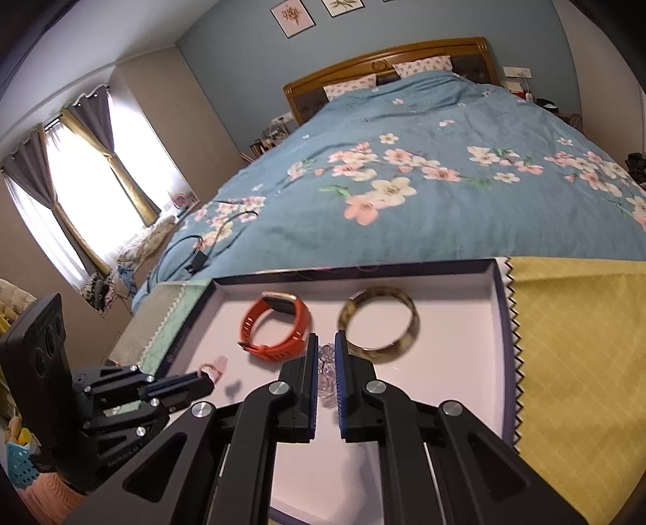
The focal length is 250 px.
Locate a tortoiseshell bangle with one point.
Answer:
(379, 323)

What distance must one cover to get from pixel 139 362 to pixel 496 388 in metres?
0.429

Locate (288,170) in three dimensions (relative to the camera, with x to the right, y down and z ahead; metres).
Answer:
(-0.130, -0.394, 0.831)

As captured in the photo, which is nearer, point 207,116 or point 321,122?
point 321,122

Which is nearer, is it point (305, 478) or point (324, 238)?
point (305, 478)

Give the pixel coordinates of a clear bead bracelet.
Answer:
[327, 372]

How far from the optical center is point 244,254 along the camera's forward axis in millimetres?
495

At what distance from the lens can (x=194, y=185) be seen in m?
2.116

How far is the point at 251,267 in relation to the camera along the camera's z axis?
466 mm

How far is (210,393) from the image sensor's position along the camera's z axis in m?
0.164

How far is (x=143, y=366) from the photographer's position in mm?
277

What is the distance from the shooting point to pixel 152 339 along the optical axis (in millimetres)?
317

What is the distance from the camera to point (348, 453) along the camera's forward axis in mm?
129

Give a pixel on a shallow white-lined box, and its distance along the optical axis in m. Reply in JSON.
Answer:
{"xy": [464, 323], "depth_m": 0.157}

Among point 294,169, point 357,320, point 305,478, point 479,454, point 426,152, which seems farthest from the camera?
point 294,169

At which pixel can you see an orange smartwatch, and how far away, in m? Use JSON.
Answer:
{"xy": [274, 327], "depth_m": 0.231}

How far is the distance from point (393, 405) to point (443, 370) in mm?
94

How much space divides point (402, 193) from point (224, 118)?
2794 millimetres

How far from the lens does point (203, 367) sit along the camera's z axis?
0.633 feet

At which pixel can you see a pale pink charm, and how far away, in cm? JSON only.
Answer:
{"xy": [216, 366], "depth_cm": 20.1}

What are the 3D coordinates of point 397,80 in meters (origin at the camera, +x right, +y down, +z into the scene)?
(0.554, -1.499, 1.360)

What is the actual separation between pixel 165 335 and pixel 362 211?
0.378 metres
